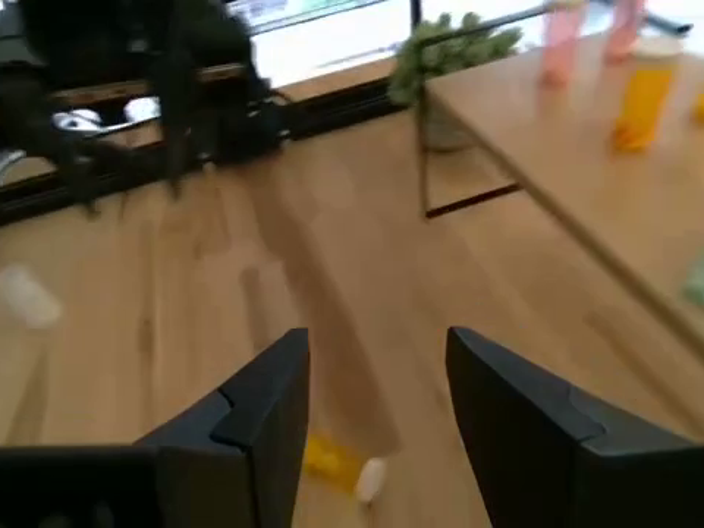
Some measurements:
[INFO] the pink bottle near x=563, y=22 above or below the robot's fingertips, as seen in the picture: above
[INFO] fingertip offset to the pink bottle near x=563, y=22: right 0.146 metres, up 0.099 metres, forward 0.275 metres
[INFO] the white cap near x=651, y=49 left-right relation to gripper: right
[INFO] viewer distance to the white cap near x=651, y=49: 0.253 metres
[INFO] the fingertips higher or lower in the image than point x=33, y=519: higher
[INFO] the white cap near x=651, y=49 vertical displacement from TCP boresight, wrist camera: up 0.075 metres
